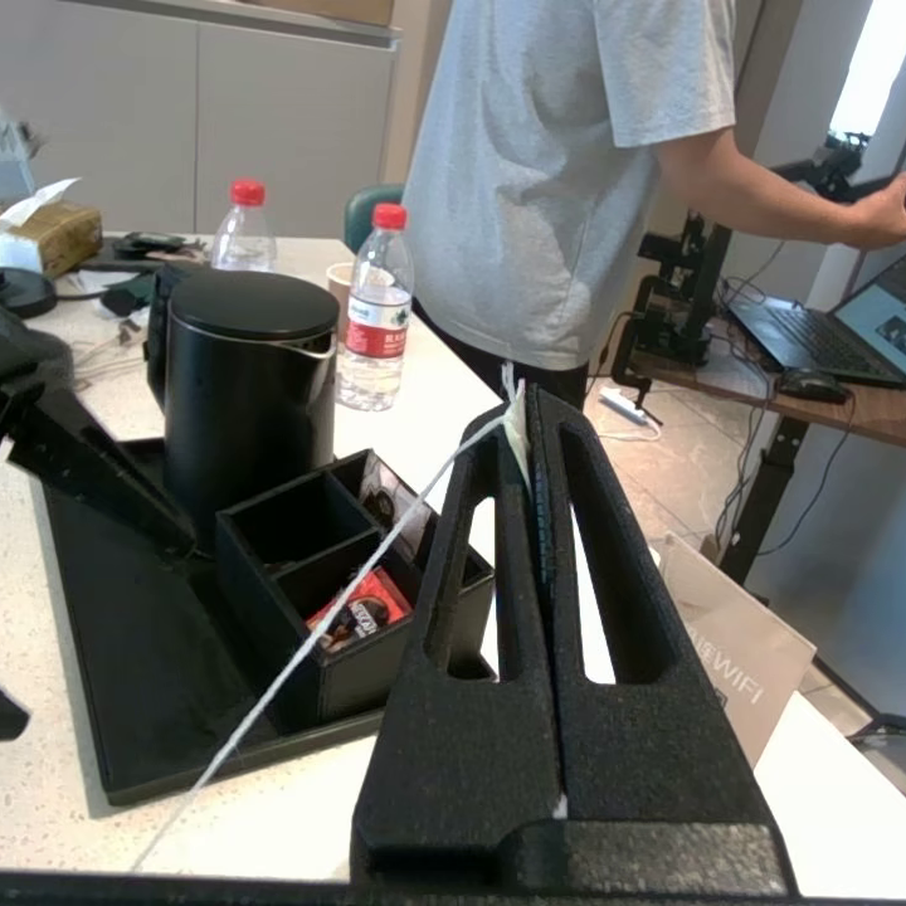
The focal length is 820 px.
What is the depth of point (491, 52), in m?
1.006
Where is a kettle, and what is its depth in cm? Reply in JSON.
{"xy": [251, 389], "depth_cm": 55.3}
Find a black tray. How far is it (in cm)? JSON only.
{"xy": [155, 680], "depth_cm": 50.5}
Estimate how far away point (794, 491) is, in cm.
179.4
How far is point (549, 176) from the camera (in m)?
1.014
